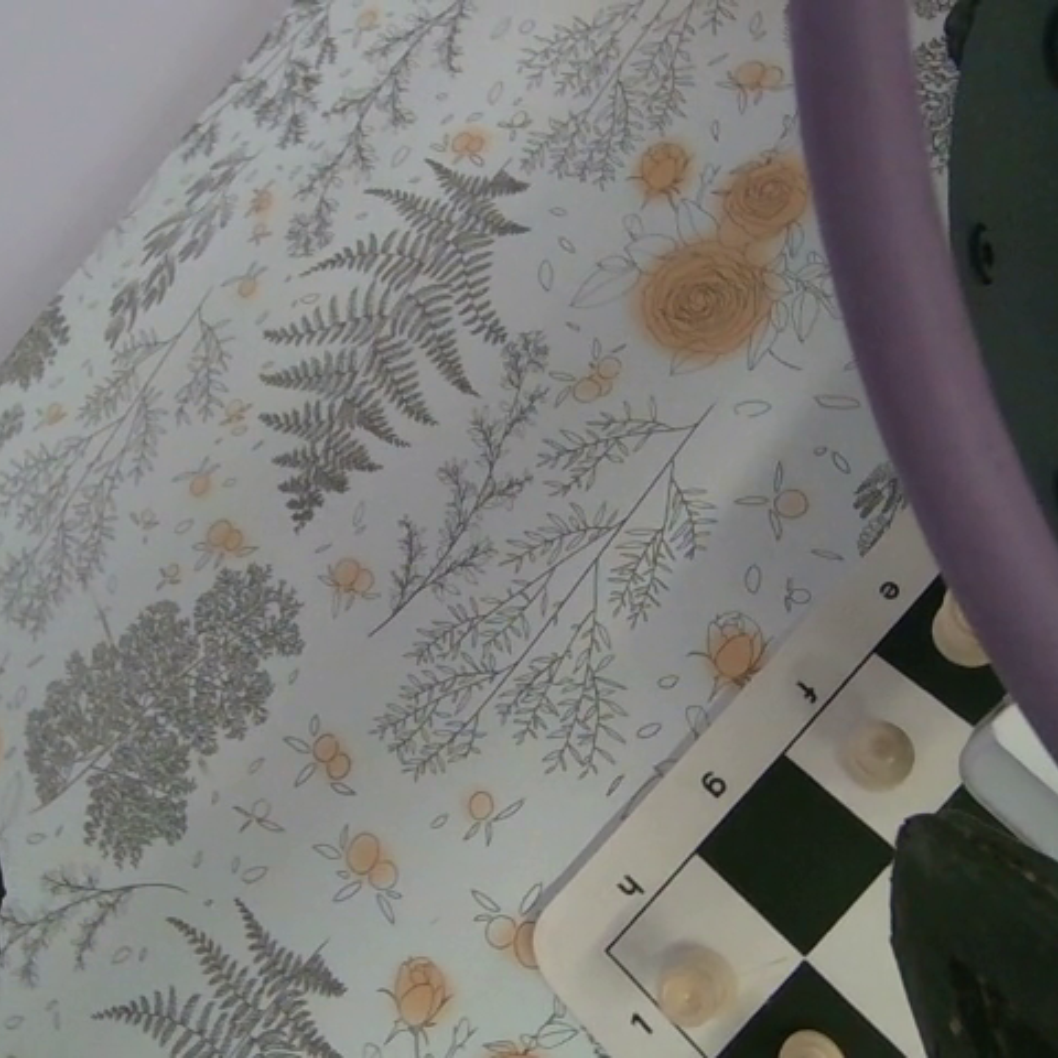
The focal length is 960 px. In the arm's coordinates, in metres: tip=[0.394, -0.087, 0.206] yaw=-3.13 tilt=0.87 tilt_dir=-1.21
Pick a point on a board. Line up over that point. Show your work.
Board: pixel (726, 893)
Where the gripper would land: (715, 879)
Offset right in the picture ~ 0.002 m
Offset up in the picture ~ -0.004 m
Picture right, in the arm's axes = (cos(yaw), sin(yaw)) = (cos(-3.13), sin(-3.13)) = (-1.000, -0.012)
Picture up, in the arm's axes = (-sin(yaw), cos(yaw)) = (0.012, -1.000)
Move = offset right * picture right + offset up * picture up = 0.002 * (-1.000, -0.012) + (-0.004) * (0.012, -1.000) = (-0.002, 0.004) m
Goal = tip + move = (0.394, -0.087) + (-0.002, 0.004) = (0.392, -0.083) m
Distance to move = sqrt((-0.002)**2 + 0.004**2) = 0.004 m
Lined up already (within 0.02 m)? 0.004 < 0.02, so yes
